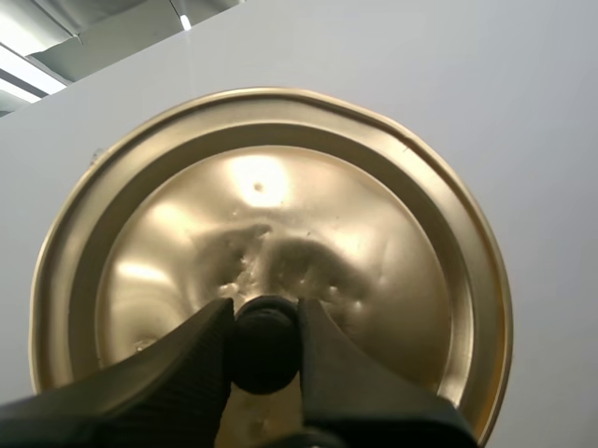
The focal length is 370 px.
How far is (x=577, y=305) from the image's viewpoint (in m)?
0.301

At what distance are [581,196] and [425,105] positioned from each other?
153mm

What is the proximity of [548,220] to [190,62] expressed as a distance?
33.1 centimetres

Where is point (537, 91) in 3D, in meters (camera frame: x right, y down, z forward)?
(0.197, -0.113, 0.306)

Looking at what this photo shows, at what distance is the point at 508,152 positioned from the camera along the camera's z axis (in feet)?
1.000

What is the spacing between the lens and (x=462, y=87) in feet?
1.005

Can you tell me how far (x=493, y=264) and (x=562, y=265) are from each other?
0.182 metres

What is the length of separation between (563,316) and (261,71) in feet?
1.077

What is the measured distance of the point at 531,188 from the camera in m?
0.304

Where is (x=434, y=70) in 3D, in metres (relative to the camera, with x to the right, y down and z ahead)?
(0.110, -0.130, 0.307)

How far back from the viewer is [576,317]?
300mm

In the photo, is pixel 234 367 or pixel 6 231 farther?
pixel 6 231

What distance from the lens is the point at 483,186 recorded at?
1.002 ft

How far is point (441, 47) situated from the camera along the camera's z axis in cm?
30.8

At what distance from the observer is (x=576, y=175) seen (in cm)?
30.4

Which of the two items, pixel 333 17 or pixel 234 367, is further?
pixel 333 17

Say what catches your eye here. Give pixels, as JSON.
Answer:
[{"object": "lid", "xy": [281, 215]}]
